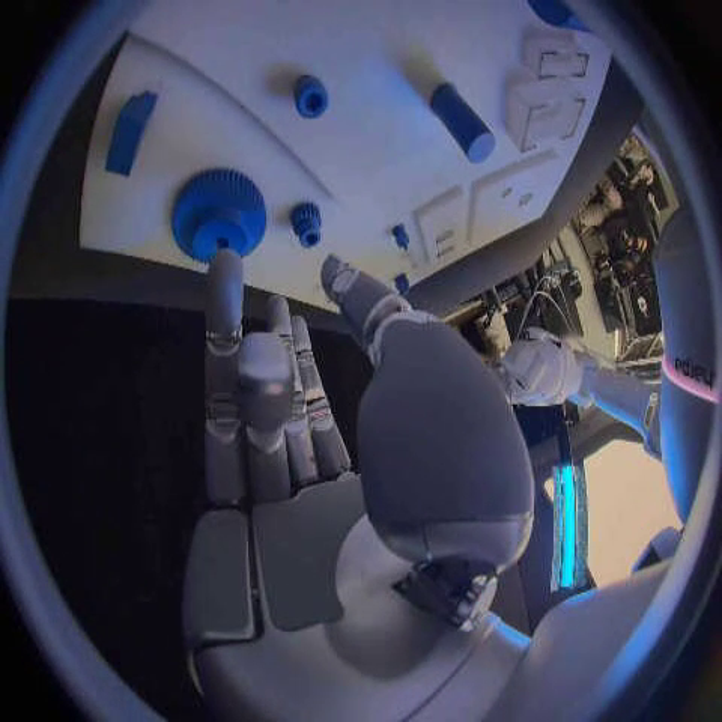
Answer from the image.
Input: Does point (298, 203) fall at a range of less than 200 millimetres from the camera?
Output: Yes
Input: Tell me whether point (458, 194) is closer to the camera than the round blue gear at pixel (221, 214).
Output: No
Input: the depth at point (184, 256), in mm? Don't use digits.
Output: One hundred fifteen millimetres
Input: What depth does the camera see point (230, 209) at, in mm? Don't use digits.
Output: Ninety-three millimetres
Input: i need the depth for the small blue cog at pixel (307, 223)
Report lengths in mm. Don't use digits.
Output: One hundred thirty millimetres
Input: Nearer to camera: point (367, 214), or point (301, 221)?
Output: Point (301, 221)
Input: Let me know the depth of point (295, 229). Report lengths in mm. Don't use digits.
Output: One hundred thirty-four millimetres
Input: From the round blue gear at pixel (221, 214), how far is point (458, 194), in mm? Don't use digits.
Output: One hundred ninety-eight millimetres
